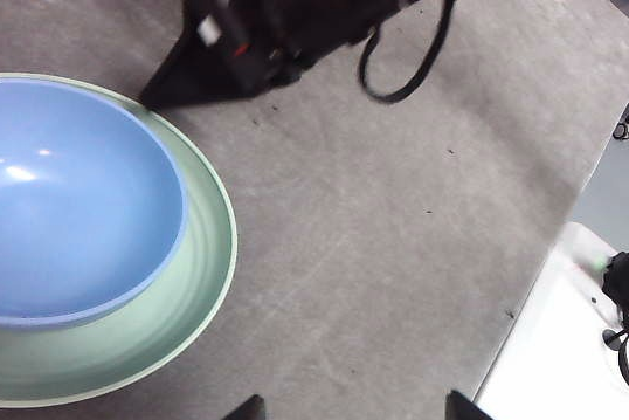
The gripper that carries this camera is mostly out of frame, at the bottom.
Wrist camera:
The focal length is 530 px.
Query: Operator question: is the green plate located at (27, 369) on the right of the gripper?
Result: No
Query: Operator question: is the blue bowl located at (82, 207) on the right of the gripper?
Result: No
Query: How far ahead, along the approach direction, is the blue bowl located at (82, 207) from the gripper fingers? Tell me briefly.
Result: That'd be 7.5 inches.
Query: how far forward must the claw go to be level with the green plate located at (27, 369)
Tell me briefly.
Result: Roughly 4.8 inches.
